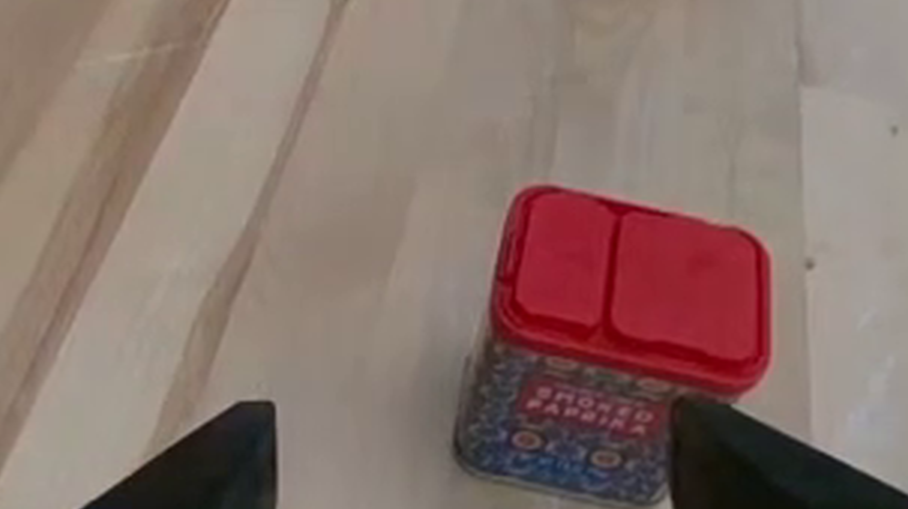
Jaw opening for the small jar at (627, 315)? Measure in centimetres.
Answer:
~6.2 cm
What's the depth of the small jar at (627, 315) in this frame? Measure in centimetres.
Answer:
~22.4 cm
